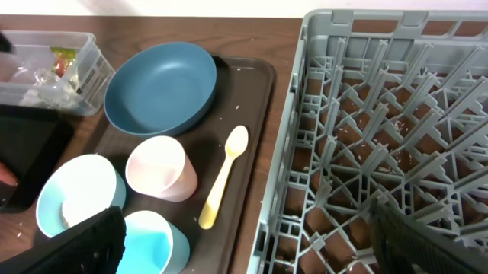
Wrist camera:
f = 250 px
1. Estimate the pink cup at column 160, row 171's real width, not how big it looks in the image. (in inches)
3.5 inches
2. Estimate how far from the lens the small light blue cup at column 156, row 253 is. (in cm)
32.8 centimeters
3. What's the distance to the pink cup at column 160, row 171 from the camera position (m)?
0.342 meters
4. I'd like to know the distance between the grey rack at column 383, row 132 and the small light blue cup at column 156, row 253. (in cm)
36.0 centimeters
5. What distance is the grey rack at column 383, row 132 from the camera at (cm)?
35.7 centimeters
